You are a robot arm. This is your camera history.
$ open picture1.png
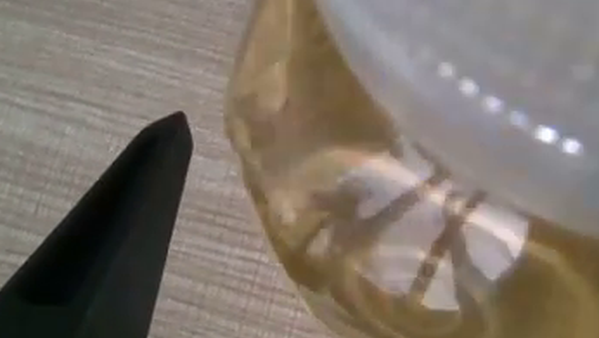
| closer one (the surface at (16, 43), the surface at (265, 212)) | surface at (265, 212) |
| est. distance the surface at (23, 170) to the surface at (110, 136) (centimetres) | 3.3 |
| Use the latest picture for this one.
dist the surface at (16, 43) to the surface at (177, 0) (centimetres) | 6.4 |
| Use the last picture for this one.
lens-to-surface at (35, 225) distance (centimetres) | 20.8 |
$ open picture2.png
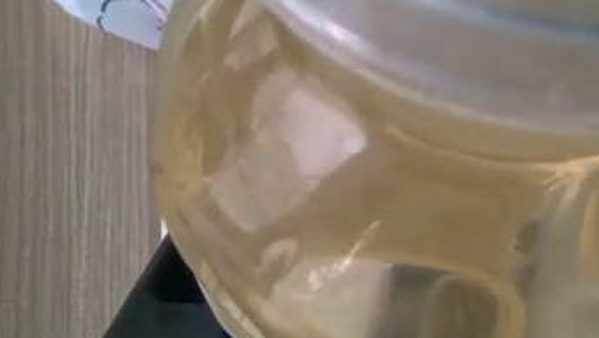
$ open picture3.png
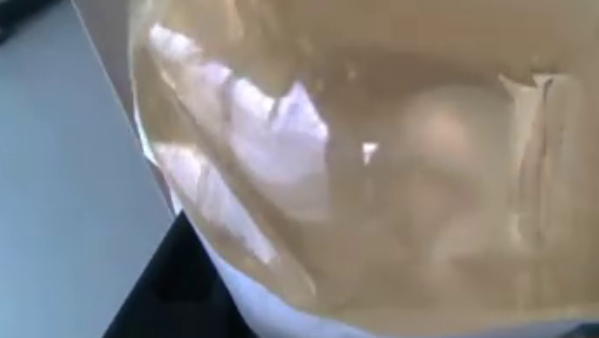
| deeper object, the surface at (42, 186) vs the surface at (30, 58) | surface at (30, 58) |
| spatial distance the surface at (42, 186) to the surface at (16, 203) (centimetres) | 6.8 |
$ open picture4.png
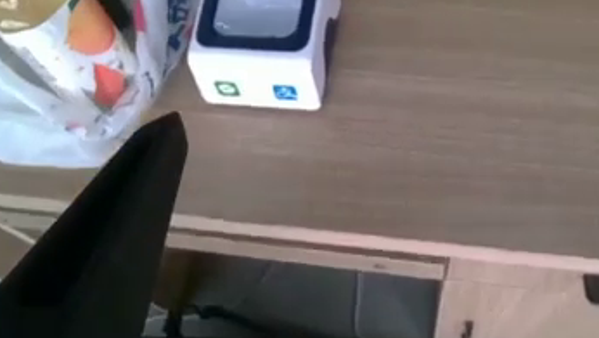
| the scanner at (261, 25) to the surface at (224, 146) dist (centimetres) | 9.5 |
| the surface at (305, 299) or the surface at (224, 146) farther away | surface at (305, 299) |
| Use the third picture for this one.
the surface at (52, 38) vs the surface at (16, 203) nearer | surface at (16, 203) |
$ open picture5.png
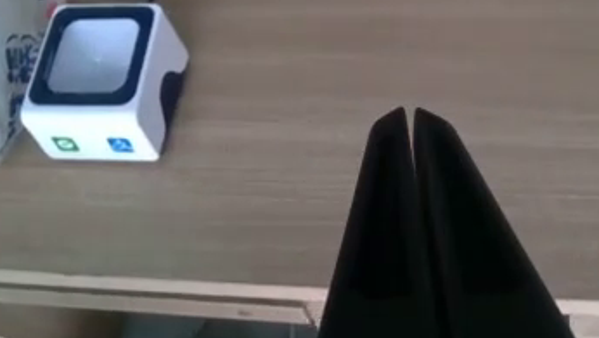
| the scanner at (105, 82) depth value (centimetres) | 43.3 |
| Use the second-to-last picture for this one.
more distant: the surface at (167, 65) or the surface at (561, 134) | surface at (167, 65) |
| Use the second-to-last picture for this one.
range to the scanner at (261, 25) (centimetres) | 40.9 |
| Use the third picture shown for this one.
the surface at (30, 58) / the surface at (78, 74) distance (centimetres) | 18.8 |
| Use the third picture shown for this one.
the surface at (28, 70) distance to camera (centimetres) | 156.1 |
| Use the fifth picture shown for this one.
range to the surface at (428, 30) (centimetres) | 48.6 |
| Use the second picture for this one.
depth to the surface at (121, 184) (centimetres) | 26.6 |
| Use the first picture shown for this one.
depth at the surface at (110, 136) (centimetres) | 21.1 |
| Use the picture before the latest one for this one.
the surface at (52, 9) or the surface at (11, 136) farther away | surface at (11, 136) |
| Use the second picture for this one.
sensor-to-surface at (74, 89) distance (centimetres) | 27.7 |
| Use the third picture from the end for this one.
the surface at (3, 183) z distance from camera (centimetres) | 138.9 |
